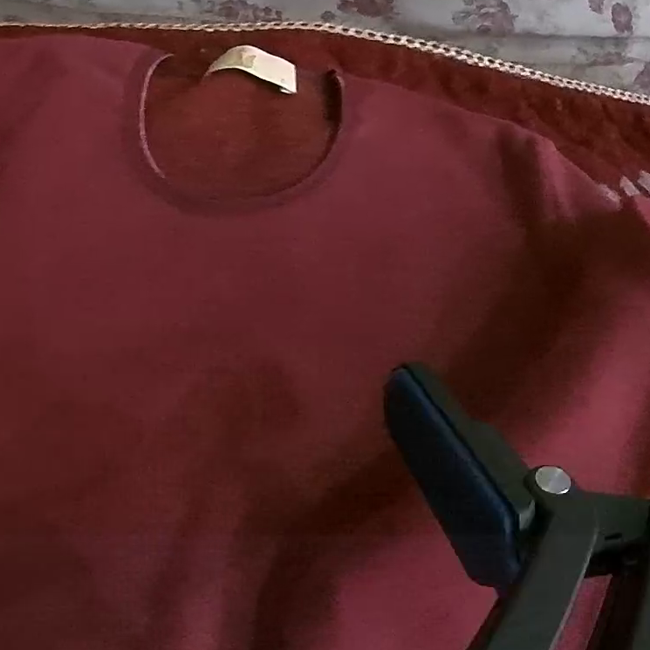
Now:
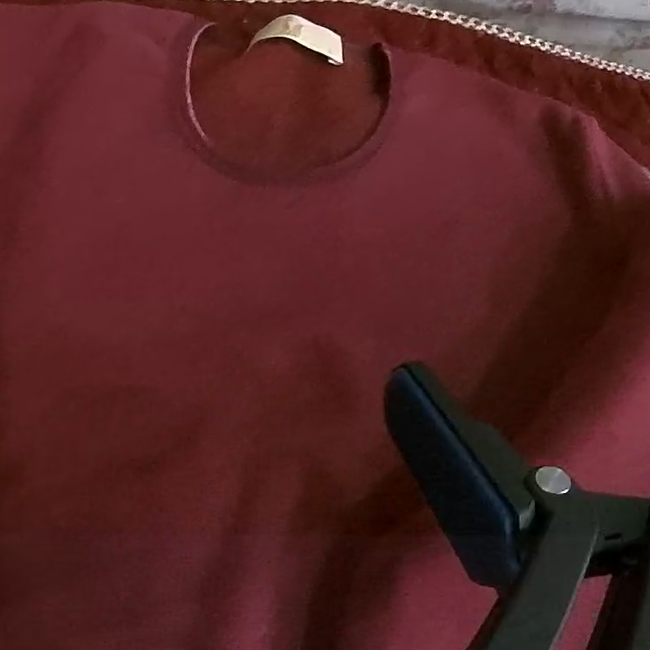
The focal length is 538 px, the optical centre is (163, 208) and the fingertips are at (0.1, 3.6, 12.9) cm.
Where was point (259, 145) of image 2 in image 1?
[212, 173]
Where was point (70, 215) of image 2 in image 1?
[29, 243]
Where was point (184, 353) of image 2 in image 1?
[139, 371]
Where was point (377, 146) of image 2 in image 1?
[328, 171]
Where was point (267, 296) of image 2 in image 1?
[218, 317]
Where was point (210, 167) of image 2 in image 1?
[164, 195]
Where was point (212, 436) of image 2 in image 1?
[166, 448]
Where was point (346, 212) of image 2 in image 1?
[297, 236]
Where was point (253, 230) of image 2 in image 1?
[203, 256]
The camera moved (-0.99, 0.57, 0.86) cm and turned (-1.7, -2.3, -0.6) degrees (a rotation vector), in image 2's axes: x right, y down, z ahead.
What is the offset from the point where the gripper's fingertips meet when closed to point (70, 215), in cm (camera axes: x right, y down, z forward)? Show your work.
Match in image 1: (29, 243)
Lens distortion: too large to triangulate
Depth ≈ 18.0 cm
Right of the camera = (x - centre x) * depth / focal length = (70 - 163) * 18.0 / 538 = -3.1 cm
Down from the camera = (y - centre y) * depth / focal length = (215 - 208) * 18.0 / 538 = 0.2 cm
From the fingertips = (right, down, depth) - fingertips = (-3.1, 0.2, 18.0) - (0.1, 3.6, 12.9) = (-3.2, -3.4, 5.1) cm
Between the fingers? no
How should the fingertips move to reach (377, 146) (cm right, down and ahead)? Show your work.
Match in image 1: (328, 171)
Lens distortion: too large to triangulate
Depth ≈ 20.3 cm
Right of the camera ≈ 8.6 cm
Down from the camera ≈ -2.5 cm
From the fingertips = (right, down, depth) - fingertips = (8.6, -2.5, 20.3) - (0.1, 3.6, 12.9) = (8.5, -6.1, 7.4) cm
Between the fingers? no
